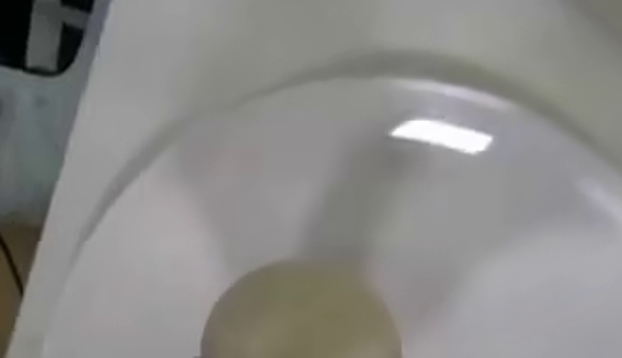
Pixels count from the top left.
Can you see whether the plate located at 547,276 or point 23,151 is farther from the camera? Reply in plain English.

Point 23,151 is farther.

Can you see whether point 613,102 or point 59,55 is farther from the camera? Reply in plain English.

Point 59,55 is farther.

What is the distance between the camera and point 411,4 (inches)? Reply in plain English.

13.1 inches.

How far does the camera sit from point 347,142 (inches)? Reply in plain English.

The depth is 11.9 inches.

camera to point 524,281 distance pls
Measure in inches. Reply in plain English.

11.9 inches, roughly.

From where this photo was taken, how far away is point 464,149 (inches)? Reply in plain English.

Point 464,149 sits about 11.9 inches away.

